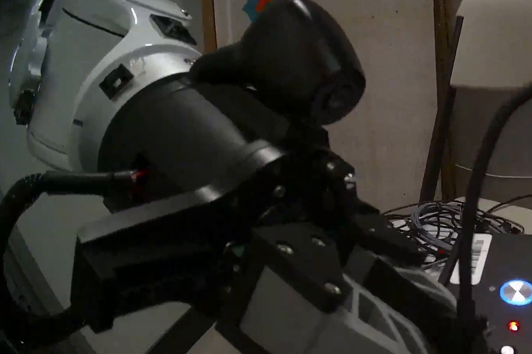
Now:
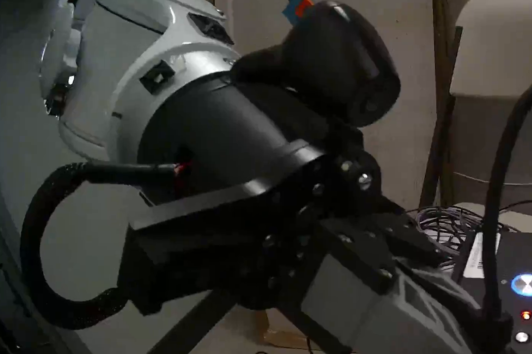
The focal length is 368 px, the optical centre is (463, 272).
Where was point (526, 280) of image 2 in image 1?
[516, 287]
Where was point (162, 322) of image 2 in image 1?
[163, 318]
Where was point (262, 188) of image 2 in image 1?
[216, 194]
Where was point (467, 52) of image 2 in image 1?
[467, 43]
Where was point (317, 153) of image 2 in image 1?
[277, 154]
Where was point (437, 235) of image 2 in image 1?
[437, 230]
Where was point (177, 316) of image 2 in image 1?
[178, 312]
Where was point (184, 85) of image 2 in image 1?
[142, 89]
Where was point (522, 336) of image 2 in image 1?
[507, 350]
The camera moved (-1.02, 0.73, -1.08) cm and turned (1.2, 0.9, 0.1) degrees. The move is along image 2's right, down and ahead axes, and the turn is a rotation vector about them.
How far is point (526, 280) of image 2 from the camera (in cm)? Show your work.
In image 1: (516, 287)
Lens distortion: small
With the camera's turn undone = (516, 287) rotated by (-1.2, -0.9, -0.1) degrees = (510, 295)
Parallax in x = 510 − 526 = -16 px
Pixels from centre = 510 − 463 = 47 px
Depth = (focal length × move right − pixels from centre × move ahead) ÷ parallax = (368 × (-1.02) − 47 × (-1.08)) ÷ (-16) = (-375.36 − (-50.76)) ÷ (-16) = -324.6 ÷ (-16) = 20.3 cm
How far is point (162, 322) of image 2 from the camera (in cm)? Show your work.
In image 1: (163, 318)
Lens distortion: too large to triangulate
Depth by eye ≈ 101.4 cm
